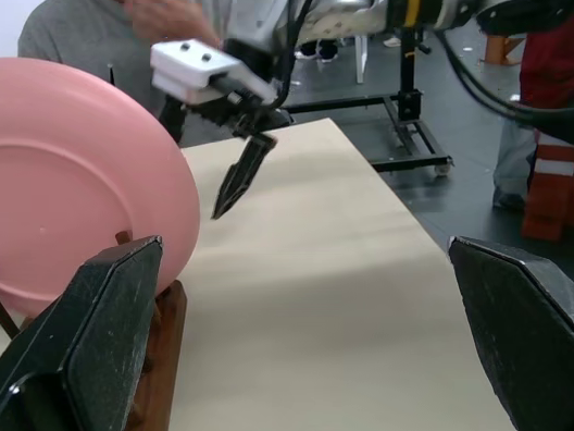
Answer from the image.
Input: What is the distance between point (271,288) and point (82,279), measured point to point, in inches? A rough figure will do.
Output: 11 in
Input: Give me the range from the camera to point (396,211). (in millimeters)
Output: 419 mm
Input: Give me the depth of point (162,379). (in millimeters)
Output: 269 mm
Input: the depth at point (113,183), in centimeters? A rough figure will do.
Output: 26 cm
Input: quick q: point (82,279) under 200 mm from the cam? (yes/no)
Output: yes
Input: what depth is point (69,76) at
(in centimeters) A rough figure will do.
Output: 24 cm
